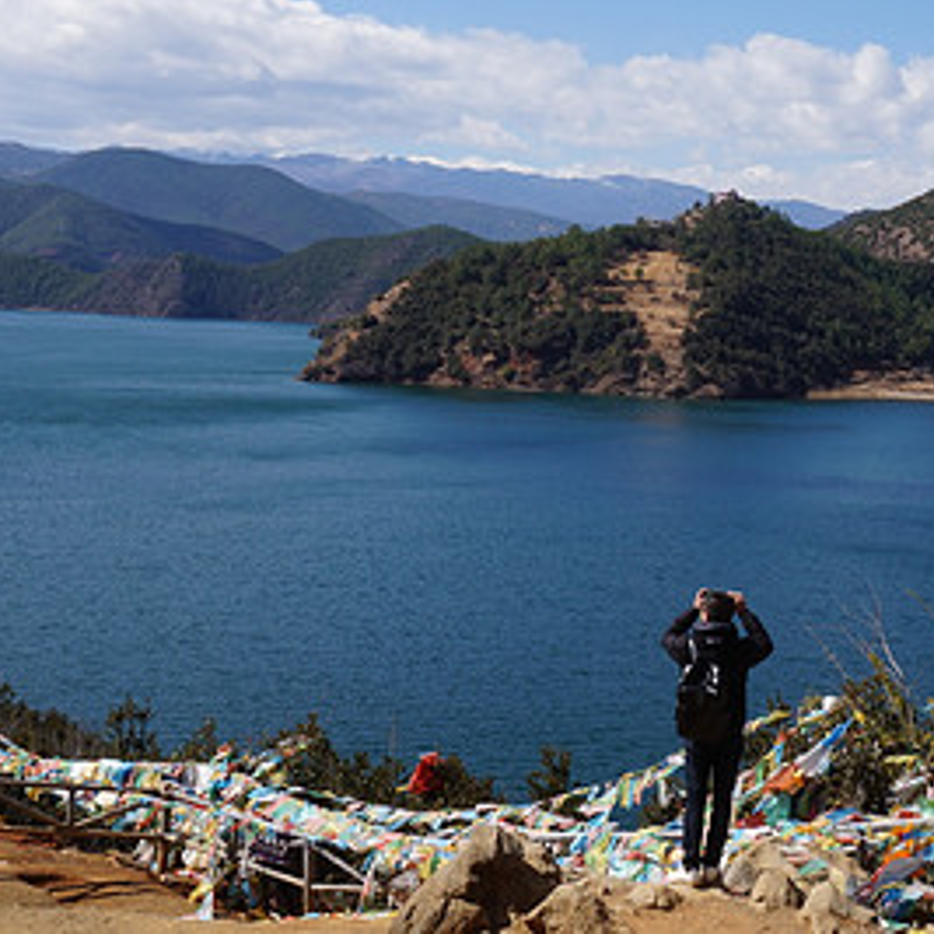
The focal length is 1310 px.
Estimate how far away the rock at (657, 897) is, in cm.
643.8
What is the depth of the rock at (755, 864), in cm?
701.6
